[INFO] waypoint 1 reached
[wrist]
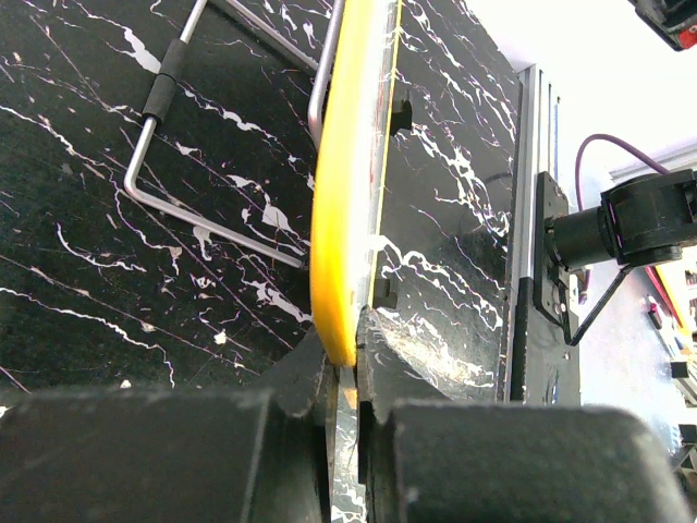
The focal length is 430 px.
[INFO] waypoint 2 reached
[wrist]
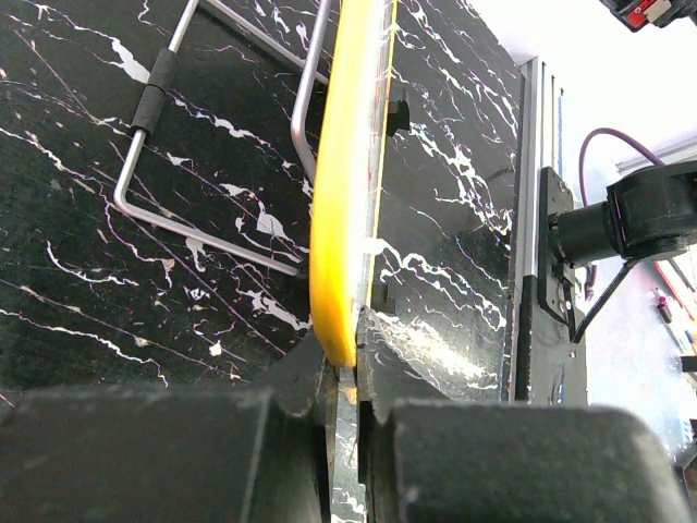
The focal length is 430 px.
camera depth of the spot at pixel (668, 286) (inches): 31.1
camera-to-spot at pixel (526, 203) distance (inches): 19.7
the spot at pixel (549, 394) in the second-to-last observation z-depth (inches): 17.0
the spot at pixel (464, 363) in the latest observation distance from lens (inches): 13.7
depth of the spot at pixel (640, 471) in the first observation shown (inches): 1.2
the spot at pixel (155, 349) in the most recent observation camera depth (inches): 7.8
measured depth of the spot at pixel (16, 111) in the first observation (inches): 7.1
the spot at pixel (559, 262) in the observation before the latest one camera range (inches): 19.5
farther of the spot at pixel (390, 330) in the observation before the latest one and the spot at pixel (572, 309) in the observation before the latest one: spot at pixel (572, 309) in the observation before the latest one
